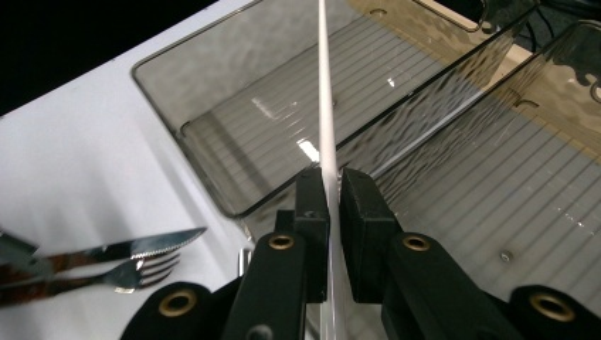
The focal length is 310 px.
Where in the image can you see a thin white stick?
[323, 106]

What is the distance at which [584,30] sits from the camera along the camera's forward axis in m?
0.202

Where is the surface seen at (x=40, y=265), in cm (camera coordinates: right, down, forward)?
(-15.1, 5.5, 17.7)

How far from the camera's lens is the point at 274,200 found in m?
0.165

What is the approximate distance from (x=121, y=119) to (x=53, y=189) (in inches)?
3.41

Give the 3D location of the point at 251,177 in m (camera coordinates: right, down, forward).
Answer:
(-0.041, 0.006, 0.258)

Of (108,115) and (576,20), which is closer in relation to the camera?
(576,20)

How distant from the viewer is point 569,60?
0.221 metres

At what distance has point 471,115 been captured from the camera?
0.624 feet

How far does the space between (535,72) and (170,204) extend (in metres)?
0.298

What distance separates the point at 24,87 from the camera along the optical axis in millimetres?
450

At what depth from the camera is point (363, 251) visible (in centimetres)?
7.3

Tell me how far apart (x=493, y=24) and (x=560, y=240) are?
0.172m

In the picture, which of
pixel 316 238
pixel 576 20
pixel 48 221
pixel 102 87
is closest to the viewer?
pixel 316 238

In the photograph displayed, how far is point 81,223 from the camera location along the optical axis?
0.256 m

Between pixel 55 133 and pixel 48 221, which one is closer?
pixel 48 221

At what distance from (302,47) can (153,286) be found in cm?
25.6

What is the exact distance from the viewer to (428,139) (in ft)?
0.566
